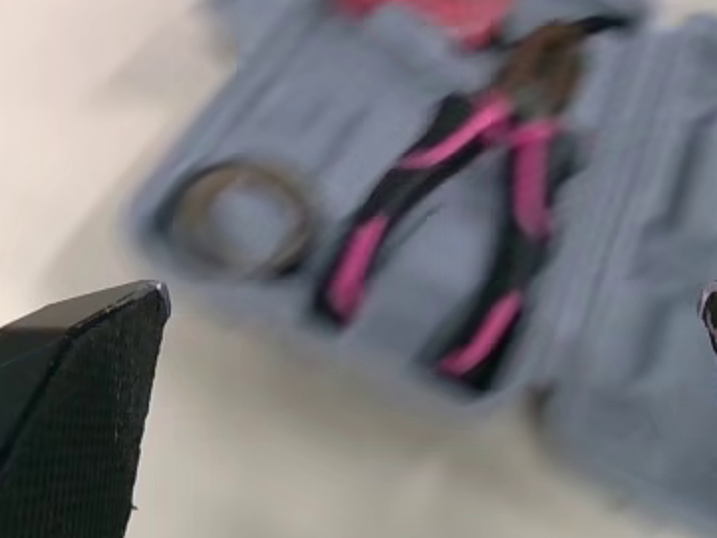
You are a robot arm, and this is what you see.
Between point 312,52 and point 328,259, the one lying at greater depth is point 312,52.
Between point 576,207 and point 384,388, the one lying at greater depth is point 576,207.
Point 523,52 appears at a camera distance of 275 millimetres.
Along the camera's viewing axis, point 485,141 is 256 millimetres out.
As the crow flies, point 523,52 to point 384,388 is 138 millimetres.
